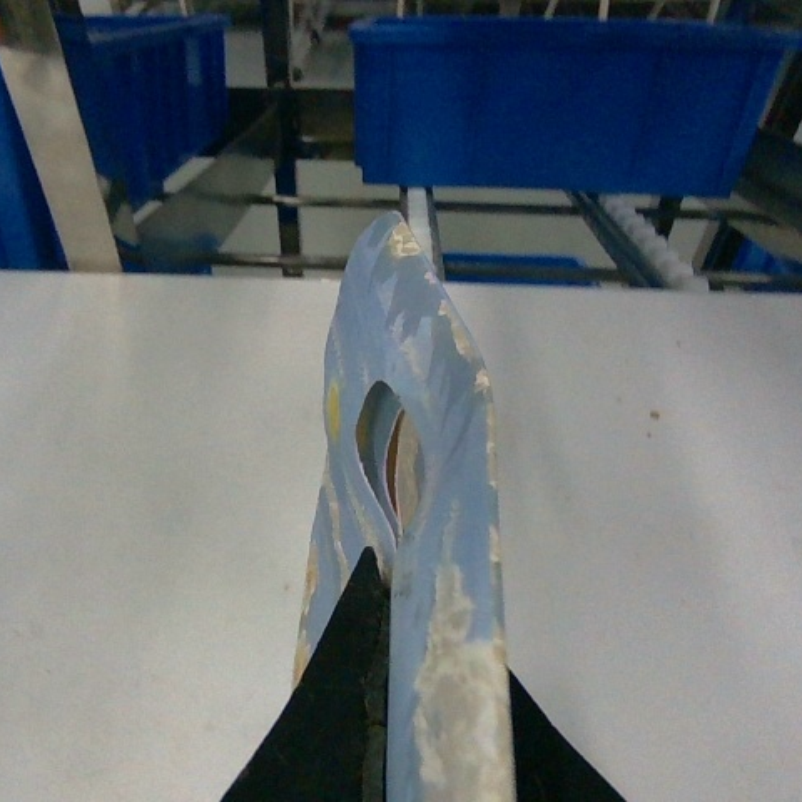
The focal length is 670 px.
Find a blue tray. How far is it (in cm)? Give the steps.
Pixel: (468, 101)
Endpoints: (355, 96), (763, 111)
Size in the image = √((763 − 355)² + (111 − 96)²) = 408 px
Actual size ≈ 45.9 cm
Distance from the camera = focal length × actual size / size in the image = 670 × 45.9 / 408 = 75.4 cm
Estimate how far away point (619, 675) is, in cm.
25.4
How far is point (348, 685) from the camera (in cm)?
7.0
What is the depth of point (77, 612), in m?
0.28
